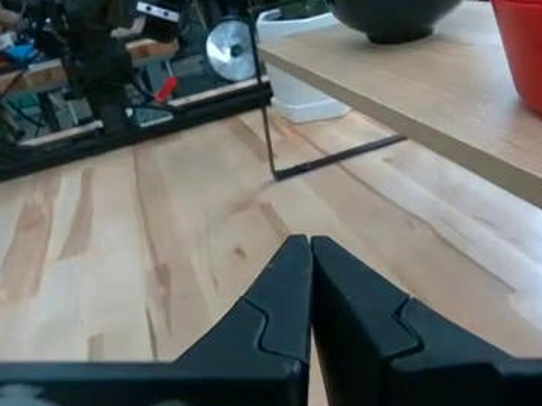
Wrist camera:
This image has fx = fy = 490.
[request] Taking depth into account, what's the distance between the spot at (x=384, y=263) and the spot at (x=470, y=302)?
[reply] 7.1 cm
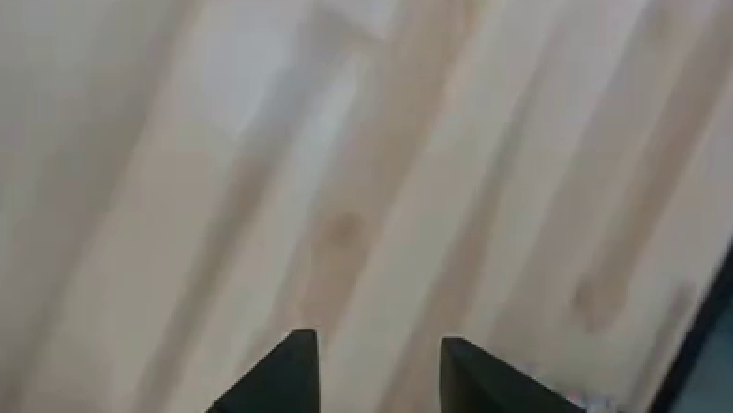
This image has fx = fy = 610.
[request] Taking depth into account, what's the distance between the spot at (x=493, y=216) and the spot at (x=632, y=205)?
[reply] 9.9 cm
